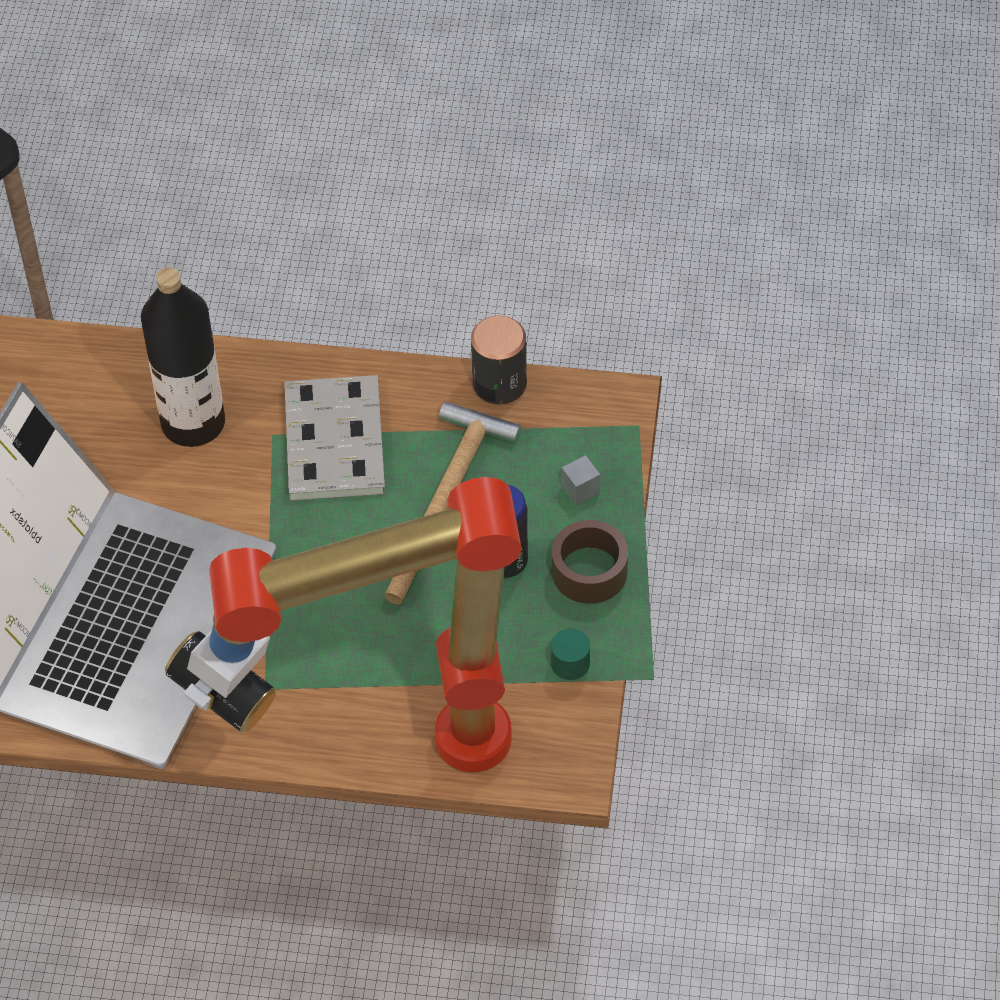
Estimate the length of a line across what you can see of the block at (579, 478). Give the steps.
Real size ≈ 5.4 cm
Edges: (571, 462), (589, 498)
Size in the image = √((589 − 571)² + (498 − 462)²) = 40 px
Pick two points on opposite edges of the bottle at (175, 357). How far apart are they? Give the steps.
Real size ≈ 8.4 cm
Edges: (149, 362), (214, 352)
Size in the image = √((214 − 149)² + (362 − 352)²) = 66 px
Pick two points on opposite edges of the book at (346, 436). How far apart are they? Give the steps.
Real size ≈ 12.6 cm
Edges: (287, 440), (381, 434)
Size in the image = √((381 − 287)² + (440 − 434)²) = 94 px
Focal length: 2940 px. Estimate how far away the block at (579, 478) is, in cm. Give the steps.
Depth = focal length × real size ÷ size in the image = 2940 × 5.4 ÷ 40 = 396.9 cm
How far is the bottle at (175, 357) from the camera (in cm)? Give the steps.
Depth = focal length × real size ÷ size in the image = 2940 × 8.4 ÷ 66 = 374.2 cm
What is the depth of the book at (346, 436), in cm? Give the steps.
Depth = focal length × real size ÷ size in the image = 2940 × 12.6 ÷ 94 = 394.1 cm
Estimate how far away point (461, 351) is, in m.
4.91
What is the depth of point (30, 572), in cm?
379.0
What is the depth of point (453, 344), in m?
4.92
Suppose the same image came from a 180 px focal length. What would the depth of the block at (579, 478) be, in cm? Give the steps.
Depth = focal length × real size ÷ size in the image = 180 × 5.4 ÷ 40 = 24.3 cm
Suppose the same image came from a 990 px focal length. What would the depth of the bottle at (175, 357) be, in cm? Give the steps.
Depth = focal length × real size ÷ size in the image = 990 × 8.4 ÷ 66 = 126.0 cm
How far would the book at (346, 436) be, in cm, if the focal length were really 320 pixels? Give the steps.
Depth = focal length × real size ÷ size in the image = 320 × 12.6 ÷ 94 = 42.9 cm
